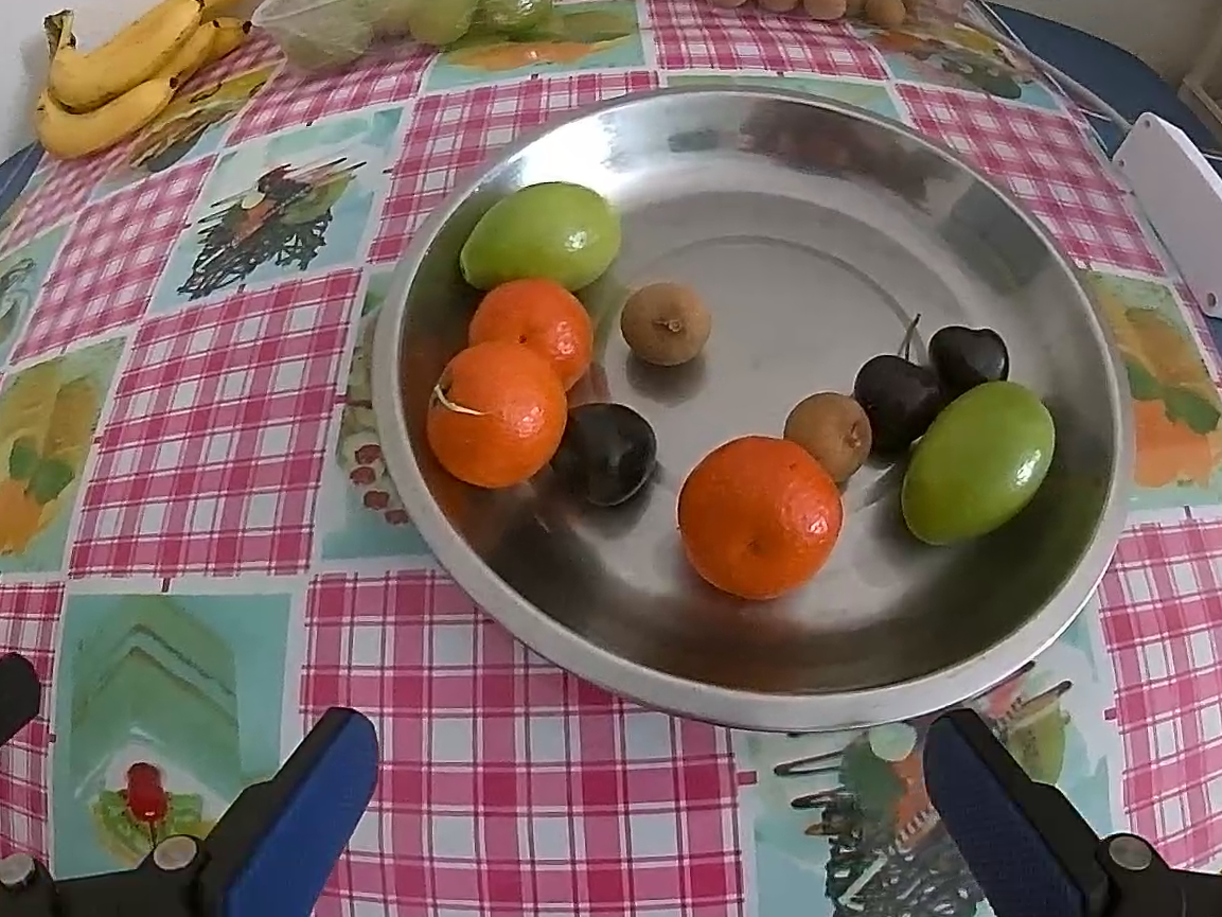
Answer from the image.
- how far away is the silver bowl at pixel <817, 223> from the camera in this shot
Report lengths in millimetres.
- Close to 230 millimetres.
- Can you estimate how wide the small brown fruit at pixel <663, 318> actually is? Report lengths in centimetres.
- Looks like 2.6 centimetres.
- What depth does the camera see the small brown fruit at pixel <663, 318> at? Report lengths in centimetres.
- The camera is 18.7 centimetres from the small brown fruit at pixel <663, 318>.
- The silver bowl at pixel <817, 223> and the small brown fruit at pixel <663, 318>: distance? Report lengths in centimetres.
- They're about 9.5 centimetres apart.
